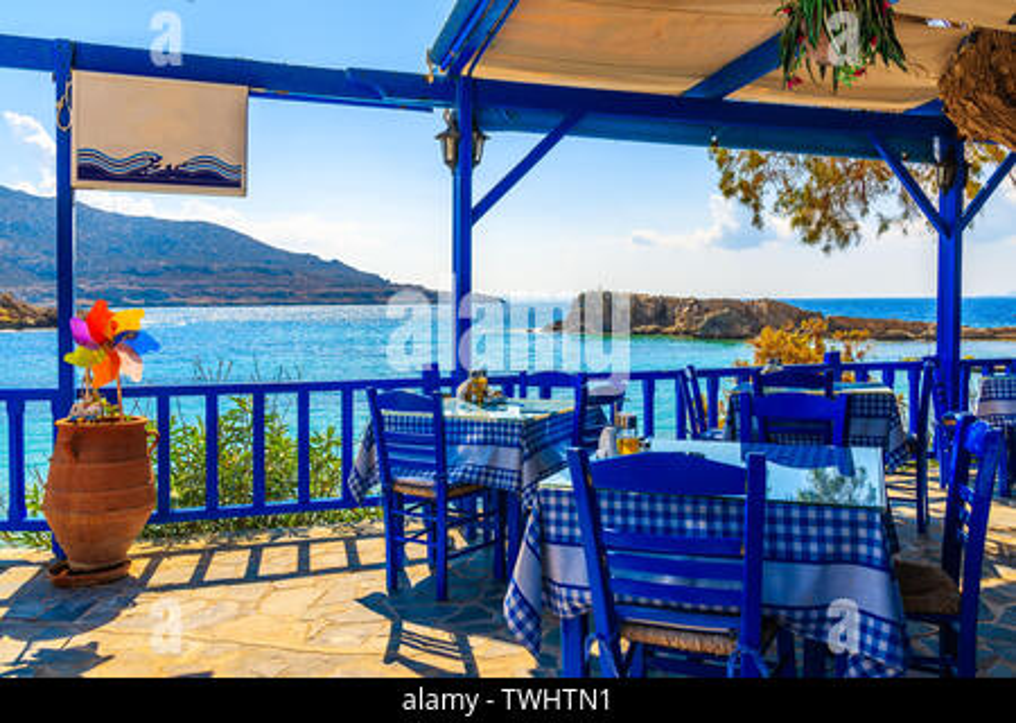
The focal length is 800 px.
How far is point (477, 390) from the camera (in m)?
4.246
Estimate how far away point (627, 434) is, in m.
2.621
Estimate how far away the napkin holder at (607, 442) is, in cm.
263.3
